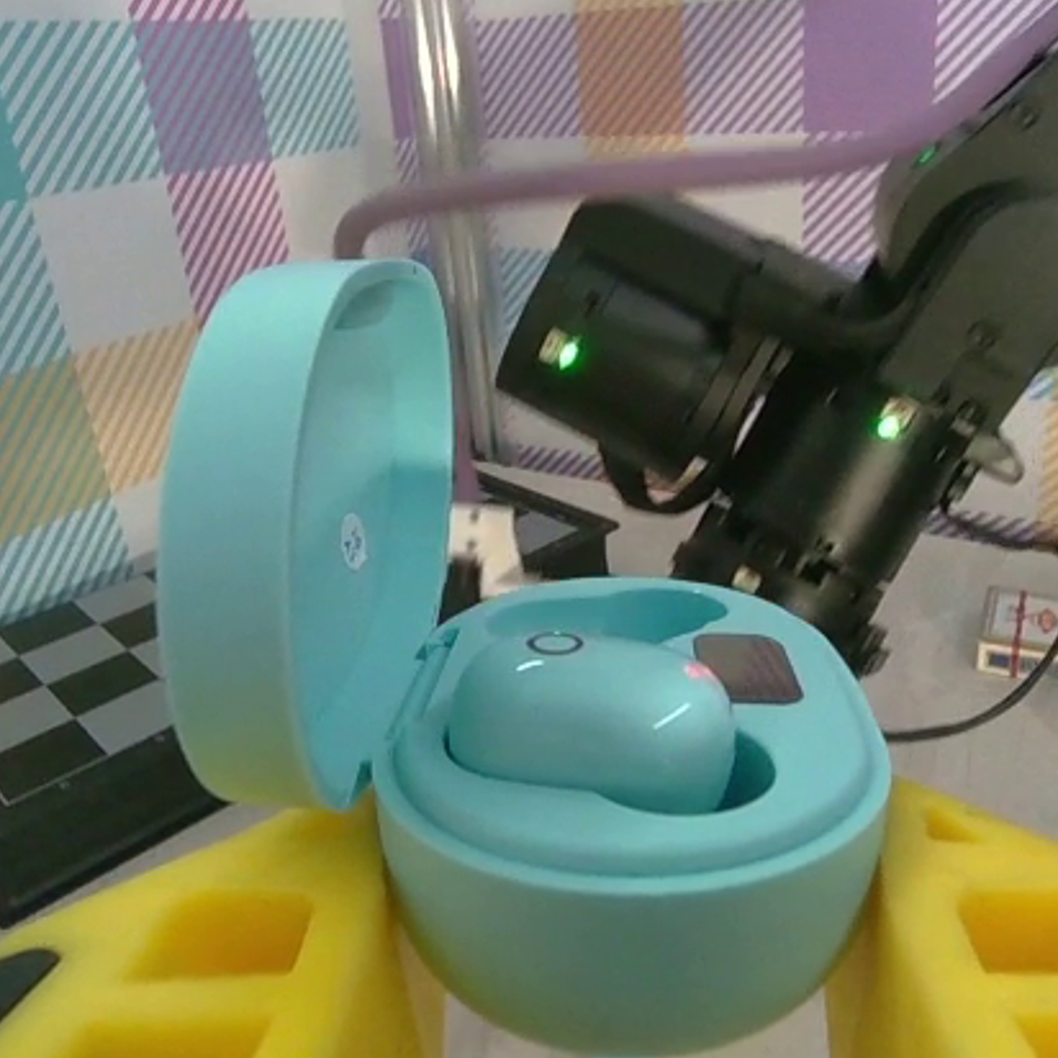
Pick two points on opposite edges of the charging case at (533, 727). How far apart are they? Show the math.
Actual size ≈ 5.5 cm
Endpoints: (181, 403), (815, 988)
Size in the image = √((815 − 181)² + (988 − 403)²) = 863 px
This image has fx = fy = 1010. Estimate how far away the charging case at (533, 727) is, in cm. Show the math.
Distance from the camera = focal length × actual size / size in the image = 1010 × 5.5 / 863 = 6.4 cm
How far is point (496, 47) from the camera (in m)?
0.782
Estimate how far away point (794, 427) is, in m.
0.271
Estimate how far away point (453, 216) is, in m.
0.823
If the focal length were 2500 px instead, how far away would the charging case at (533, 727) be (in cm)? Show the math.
Distance from the camera = focal length × actual size / size in the image = 2500 × 5.5 / 863 = 15.9 cm
